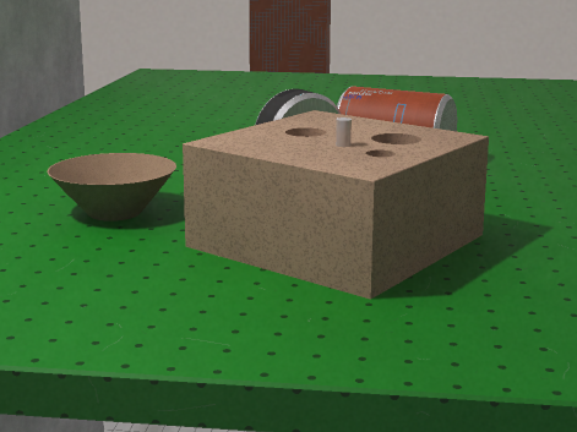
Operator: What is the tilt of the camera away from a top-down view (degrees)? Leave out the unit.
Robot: 72
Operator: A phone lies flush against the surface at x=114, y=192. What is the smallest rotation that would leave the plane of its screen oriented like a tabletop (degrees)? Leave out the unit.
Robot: 53
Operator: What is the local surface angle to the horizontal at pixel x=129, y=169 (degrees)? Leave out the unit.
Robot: 52
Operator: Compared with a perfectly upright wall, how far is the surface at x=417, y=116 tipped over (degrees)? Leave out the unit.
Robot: 31
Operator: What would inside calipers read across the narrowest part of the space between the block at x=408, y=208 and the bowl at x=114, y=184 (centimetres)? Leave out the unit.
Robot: 5.2
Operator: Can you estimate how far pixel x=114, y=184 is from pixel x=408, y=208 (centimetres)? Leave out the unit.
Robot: 29.5
